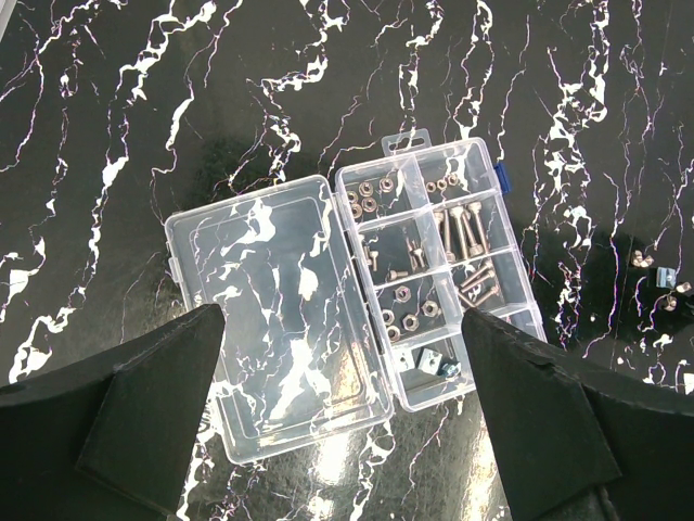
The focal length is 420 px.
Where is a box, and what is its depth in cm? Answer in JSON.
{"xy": [280, 254], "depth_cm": 35.6}
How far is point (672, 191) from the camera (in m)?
0.432
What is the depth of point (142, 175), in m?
0.344
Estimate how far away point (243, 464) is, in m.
0.335
